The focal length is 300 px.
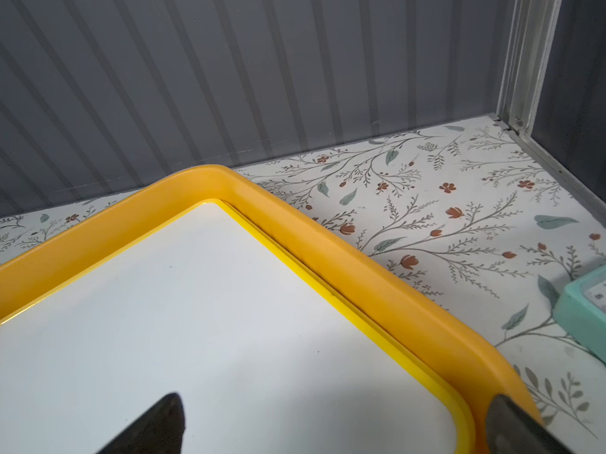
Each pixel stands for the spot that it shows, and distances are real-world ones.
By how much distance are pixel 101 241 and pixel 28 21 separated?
289 millimetres

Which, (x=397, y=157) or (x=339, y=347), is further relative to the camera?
(x=397, y=157)

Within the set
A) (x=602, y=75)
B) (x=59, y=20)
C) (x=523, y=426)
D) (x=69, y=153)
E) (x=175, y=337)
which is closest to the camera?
(x=523, y=426)

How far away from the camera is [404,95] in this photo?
1.381 feet

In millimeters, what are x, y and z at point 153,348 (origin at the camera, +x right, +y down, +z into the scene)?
(-86, 67, 190)

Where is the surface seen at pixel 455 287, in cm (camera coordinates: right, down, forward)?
(12.0, 4.4, 22.4)

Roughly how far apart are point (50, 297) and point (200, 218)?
0.121m

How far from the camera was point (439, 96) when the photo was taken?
41.7cm

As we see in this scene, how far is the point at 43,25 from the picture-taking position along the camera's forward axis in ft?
1.295

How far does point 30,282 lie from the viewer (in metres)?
0.261

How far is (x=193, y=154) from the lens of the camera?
0.485m

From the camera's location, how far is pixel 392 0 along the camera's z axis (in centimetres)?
36.3

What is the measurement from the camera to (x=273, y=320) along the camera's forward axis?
184 millimetres

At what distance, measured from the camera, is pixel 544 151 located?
356 mm

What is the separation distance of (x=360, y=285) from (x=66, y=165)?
51.5 cm

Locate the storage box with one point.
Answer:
(340,264)

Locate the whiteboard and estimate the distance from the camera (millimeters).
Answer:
[200,339], 186 millimeters

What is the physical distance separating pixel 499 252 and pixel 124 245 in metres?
0.326

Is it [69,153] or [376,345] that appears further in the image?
[69,153]
